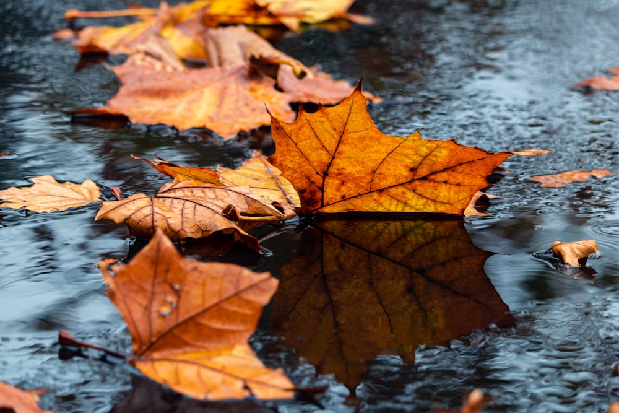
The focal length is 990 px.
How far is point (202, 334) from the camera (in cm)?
38.8
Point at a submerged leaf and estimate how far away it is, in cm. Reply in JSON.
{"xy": [374, 164], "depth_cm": 49.9}
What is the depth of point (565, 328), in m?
0.422
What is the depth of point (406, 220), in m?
0.515
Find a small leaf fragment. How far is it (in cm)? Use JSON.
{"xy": [569, 177], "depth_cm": 56.9}
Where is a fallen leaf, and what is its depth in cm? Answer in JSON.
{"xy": [218, 88], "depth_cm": 69.5}
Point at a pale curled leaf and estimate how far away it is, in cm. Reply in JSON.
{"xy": [194, 323], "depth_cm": 38.8}
